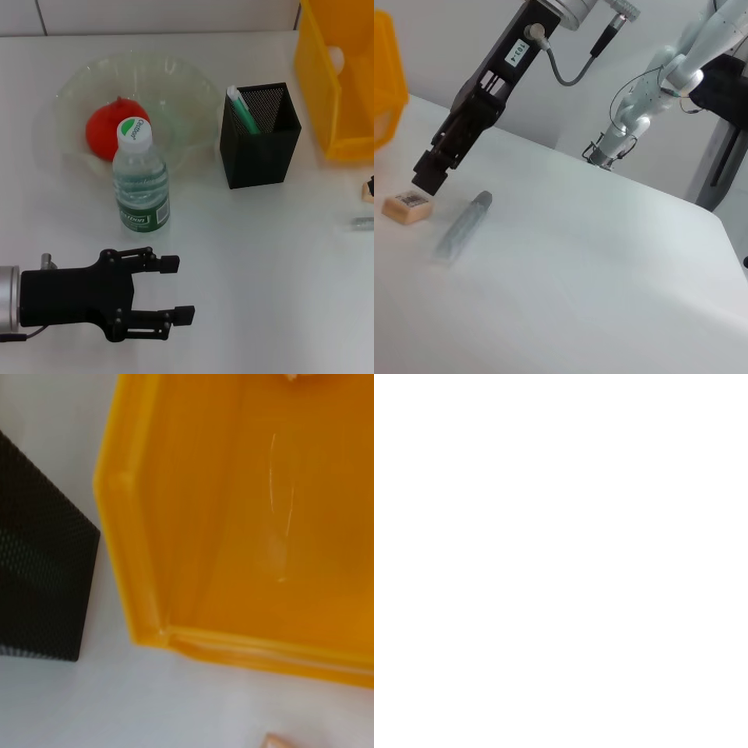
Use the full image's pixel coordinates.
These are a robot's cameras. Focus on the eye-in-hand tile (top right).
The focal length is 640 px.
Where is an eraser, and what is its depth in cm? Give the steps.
Position in the image: (405, 206)
Edges: (385, 215), (430, 200)
Size in pixels = √((430 − 385)² + (215 − 200)²) = 47 px
True size ≈ 3.4 cm
Depth = focal length × true size / size in pixels = 640 × 3.4 / 47 = 46.3 cm
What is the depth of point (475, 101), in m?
0.436
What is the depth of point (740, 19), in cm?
179.2
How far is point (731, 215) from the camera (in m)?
2.005
